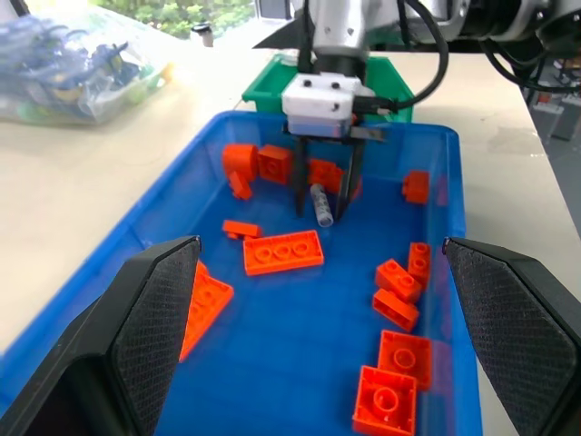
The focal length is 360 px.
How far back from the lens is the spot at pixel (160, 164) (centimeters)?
~39.8 cm
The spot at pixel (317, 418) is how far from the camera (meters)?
~0.192 m
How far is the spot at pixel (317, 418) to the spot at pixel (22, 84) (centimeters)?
~51.7 cm
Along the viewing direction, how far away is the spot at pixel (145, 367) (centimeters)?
~6.5 cm
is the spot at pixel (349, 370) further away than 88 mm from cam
Yes
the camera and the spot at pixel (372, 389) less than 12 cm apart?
No
